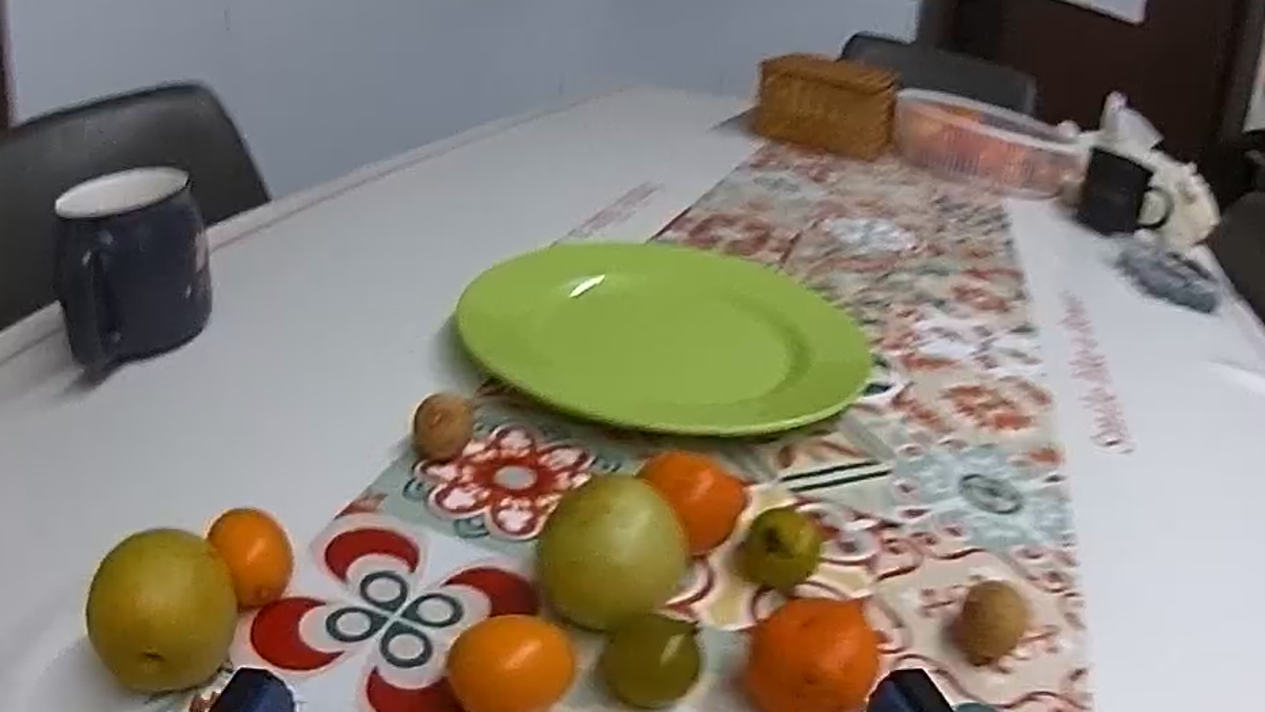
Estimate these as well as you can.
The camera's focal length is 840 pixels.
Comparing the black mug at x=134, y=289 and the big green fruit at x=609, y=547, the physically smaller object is the big green fruit.
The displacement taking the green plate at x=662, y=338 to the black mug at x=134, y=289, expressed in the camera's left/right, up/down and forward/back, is 27.5 centimeters to the left, 2.2 centimeters up and 7.0 centimeters back.
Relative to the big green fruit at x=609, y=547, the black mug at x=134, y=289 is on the left in the image.
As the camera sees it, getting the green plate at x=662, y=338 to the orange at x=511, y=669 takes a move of 6.4 centimeters to the left, 12.1 centimeters down and 22.4 centimeters back.
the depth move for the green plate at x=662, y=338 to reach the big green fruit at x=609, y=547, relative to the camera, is closer
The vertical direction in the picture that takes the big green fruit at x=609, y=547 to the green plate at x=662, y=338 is up.
